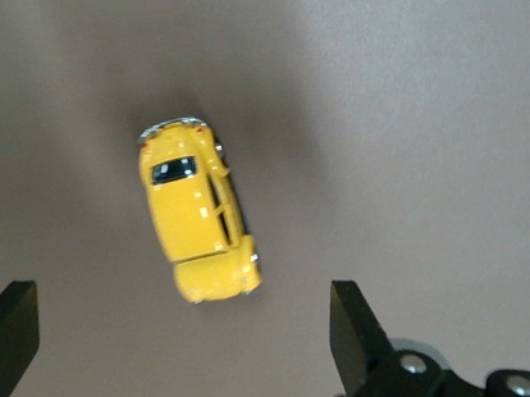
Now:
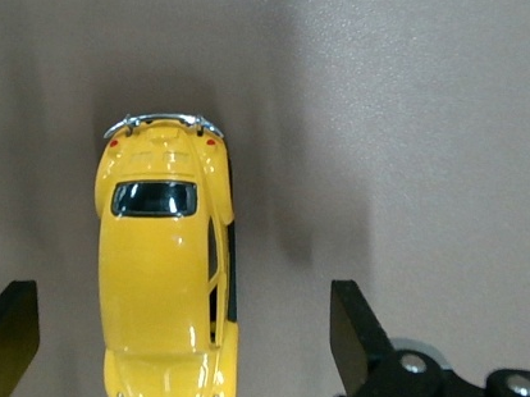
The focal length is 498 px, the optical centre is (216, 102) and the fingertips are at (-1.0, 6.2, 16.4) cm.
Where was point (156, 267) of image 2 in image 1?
[186, 208]
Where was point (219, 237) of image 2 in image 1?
[218, 183]
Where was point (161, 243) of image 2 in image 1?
[185, 194]
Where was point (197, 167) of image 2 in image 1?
[195, 146]
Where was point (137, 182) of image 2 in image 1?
[163, 163]
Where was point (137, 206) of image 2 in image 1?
[166, 176]
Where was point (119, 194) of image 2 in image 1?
[154, 172]
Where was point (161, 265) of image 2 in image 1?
[188, 207]
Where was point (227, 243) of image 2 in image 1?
[227, 186]
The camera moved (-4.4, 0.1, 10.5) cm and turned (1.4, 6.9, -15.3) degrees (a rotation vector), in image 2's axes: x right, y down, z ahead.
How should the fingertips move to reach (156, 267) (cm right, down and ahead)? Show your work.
Match in image 1: (186, 208)
Lens distortion: small
Corrected for the turn = (186, 208) rotated by (-1.4, -6.9, 15.3) degrees = (96, 203)
Shift in y = 203 − 267 = -64 px
Pixels from centre = 203 − 102 = 101 px
Depth = (focal length × move down − pixels from centre × move ahead) / shift = (498 × 0.1 − 101 × 10.5) / (-64) = (49.8 − 1060.5) / (-64) = -1010.7 / (-64) = 15.8 cm
Right of the camera = (x − centre x) × depth / focal length = (156 − 216) × 15.8 / 498 = -1.9 cm
Down from the camera = (y − centre y) × depth / focal length = (267 − 102) × 15.8 / 498 = 5.2 cm
From the fingertips = (right, down, depth) − fingertips = (-1.9, 5.2, 15.8) − (-1.0, 6.2, 16.4) = (-0.9, -1.0, -0.6) cm
Between the fingers? maybe
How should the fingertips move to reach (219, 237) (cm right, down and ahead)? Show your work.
Match in image 1: (218, 183)
Lens distortion: small
Corrected for the turn = (218, 183) rotated by (-1.4, -6.9, 15.3) degrees = (135, 186)
Shift in x = 135 − 219 = -84 px
Pixels from centre = 135 − 216 = -81 px
Depth = (focal length × move right − pixels from centre × move ahead) / shift = (498 × (-4.4) − (-81) × 10.5) / (-84) = (-2191.2 − (-850.5)) / (-84) = -1340.7 / (-84) = 16.0 cm
Right of the camera = (x − centre x) × depth / focal length = (219 − 216) × 16.0 / 498 = 0.1 cm
Down from the camera = (y − centre y) × depth / focal length = (237 − 102) × 16.0 / 498 = 4.3 cm
From the fingertips = (right, down, depth) − fingertips = (0.1, 4.3, 16.0) − (-1.0, 6.2, 16.4) = (1.1, -1.9, -0.4) cm
Between the fingers? no
